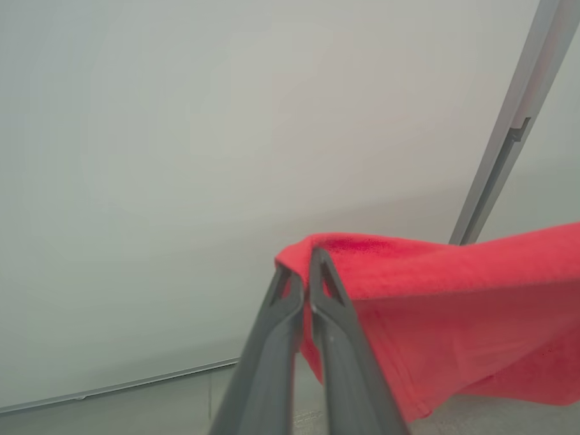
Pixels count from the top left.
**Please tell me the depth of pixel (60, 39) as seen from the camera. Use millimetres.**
248 mm, roughly.

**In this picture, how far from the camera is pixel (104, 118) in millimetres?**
Roughly 289 mm from the viewpoint.

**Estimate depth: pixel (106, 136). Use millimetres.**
About 299 mm from the camera.

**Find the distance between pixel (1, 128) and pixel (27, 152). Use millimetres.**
roughly 26 mm

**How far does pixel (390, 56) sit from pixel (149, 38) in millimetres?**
About 213 mm.

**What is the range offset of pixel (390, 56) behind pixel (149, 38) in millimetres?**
Roughly 42 mm.

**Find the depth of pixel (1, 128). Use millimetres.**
Maybe 280 mm.

